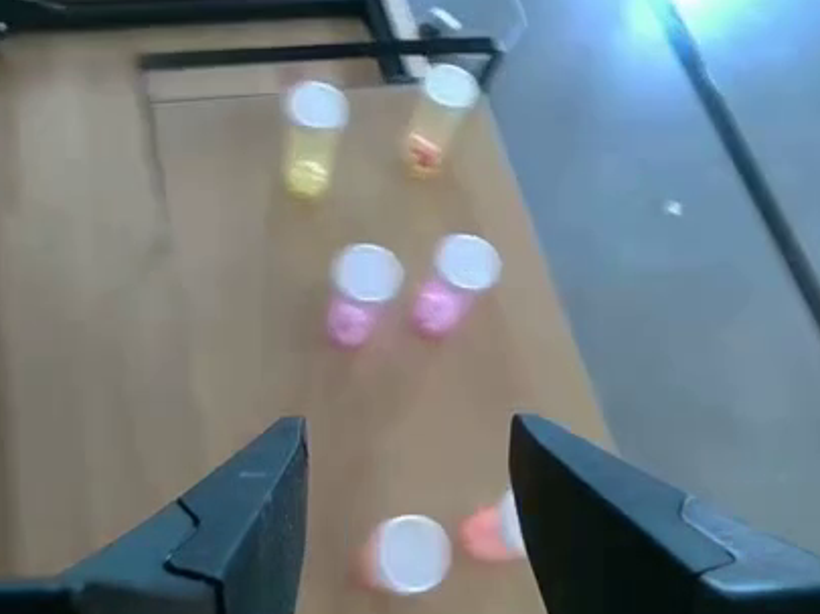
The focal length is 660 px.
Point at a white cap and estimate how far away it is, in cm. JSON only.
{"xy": [369, 268], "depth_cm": 27.0}
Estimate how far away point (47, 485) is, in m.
0.411
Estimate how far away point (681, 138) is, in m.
1.748
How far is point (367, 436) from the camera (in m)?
0.307
